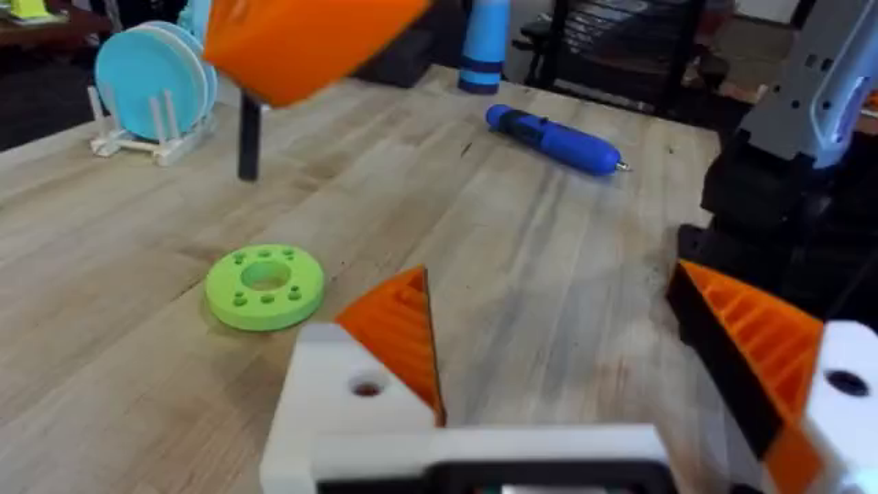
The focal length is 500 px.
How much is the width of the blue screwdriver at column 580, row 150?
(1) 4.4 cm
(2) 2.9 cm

1

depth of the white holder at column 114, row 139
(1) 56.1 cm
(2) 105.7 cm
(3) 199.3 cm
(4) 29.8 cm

1

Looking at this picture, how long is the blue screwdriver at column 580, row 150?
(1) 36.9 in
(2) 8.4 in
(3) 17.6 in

2

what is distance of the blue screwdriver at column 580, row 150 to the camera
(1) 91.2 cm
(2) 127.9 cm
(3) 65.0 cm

3

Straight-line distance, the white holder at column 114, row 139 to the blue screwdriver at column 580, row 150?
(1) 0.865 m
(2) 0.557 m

2

